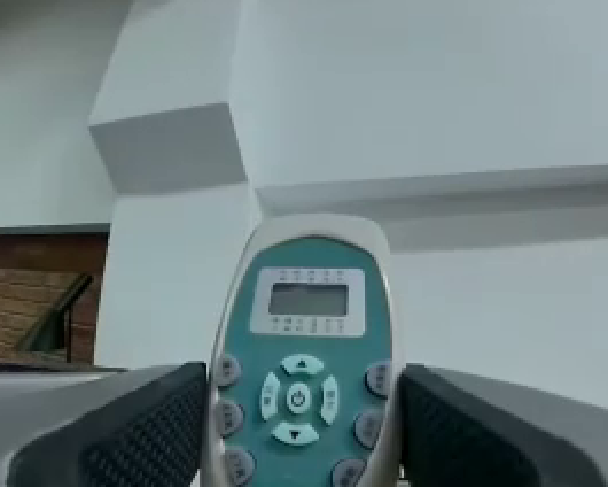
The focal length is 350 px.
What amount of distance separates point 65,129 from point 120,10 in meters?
0.615

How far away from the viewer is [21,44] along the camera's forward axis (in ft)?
4.361

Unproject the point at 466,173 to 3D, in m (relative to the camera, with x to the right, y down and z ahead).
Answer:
(0.391, -0.161, 0.770)

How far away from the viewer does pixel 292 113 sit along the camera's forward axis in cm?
87.8

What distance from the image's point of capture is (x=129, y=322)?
79.9 centimetres

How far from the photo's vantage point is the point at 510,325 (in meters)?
0.810

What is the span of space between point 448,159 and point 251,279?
786 mm

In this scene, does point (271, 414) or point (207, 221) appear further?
point (207, 221)

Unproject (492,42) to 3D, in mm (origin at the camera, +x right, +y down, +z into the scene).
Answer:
(553, -571, 826)

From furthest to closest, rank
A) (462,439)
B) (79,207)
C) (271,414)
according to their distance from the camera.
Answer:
(79,207) > (271,414) > (462,439)

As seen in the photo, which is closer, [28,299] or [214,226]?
[214,226]

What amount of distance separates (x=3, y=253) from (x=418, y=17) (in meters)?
1.779

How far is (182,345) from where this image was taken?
76.1 cm

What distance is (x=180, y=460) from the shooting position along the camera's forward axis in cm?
8.4

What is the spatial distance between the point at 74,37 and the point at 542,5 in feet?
6.167

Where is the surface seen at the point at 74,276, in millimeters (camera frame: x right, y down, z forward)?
(-784, 131, 1067)

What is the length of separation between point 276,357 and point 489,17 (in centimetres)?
118.9

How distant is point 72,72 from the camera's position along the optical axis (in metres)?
1.155

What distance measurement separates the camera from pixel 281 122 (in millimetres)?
878

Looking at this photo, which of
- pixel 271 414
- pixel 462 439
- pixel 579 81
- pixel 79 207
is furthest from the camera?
pixel 79 207

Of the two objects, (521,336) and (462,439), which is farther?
(521,336)

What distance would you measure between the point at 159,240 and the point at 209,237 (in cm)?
14.2

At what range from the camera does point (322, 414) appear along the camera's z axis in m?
0.088
